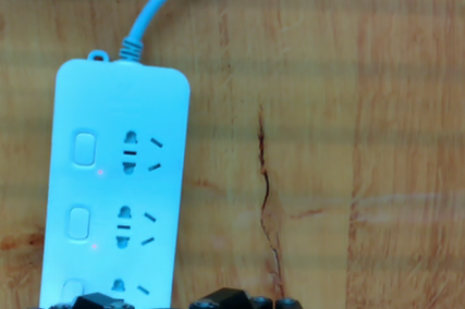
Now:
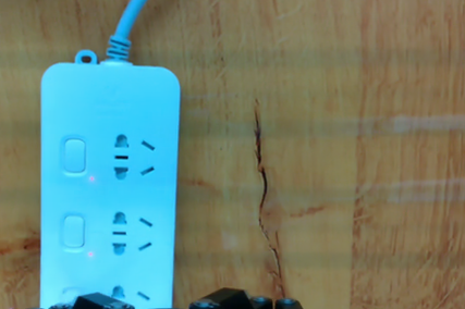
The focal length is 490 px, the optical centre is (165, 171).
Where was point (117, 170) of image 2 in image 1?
[125, 165]
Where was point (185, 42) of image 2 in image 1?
[194, 49]
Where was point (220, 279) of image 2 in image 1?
[221, 278]
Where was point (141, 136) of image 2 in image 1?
[150, 133]
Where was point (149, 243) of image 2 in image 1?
[152, 238]
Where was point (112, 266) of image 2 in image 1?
[115, 259]
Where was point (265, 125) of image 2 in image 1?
[268, 130]
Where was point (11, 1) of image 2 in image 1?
[28, 2]
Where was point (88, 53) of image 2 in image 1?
[101, 54]
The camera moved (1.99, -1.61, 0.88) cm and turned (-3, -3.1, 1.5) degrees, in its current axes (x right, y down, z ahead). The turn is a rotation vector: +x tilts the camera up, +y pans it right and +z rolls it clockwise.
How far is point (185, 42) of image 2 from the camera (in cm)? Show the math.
Same point in image 1: (194, 49)
Lens distortion: small
With the camera's turn undone = (194, 49) rotated by (3, 3.1, -1.5) degrees = (218, 20)
Parallax in x = 218 - 185 = 33 px
Pixels from centre = 218 - 165 = 53 px
Depth = (focal length · move right - pixels from centre · move ahead) / parallax = (490 · 1.99 - 53 · 0.88) / 33 = (975.1 - 46.64) / 33 = 928.46 / 33 = 28.1 cm
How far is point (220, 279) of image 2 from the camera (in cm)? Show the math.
Same point in image 1: (221, 278)
Lens distortion: small
With the camera's turn undone = (221, 278) rotated by (3, 3.1, -1.5) degrees = (250, 250)
Parallax in x = 250 - 220 = 30 px
Pixels from centre = 250 - 165 = 85 px
Depth = (focal length · move right - pixels from centre · move ahead) / parallax = (490 · 1.99 - 85 · 0.88) / 30 = (975.1 - 74.8) / 30 = 900.3 / 30 = 30.0 cm
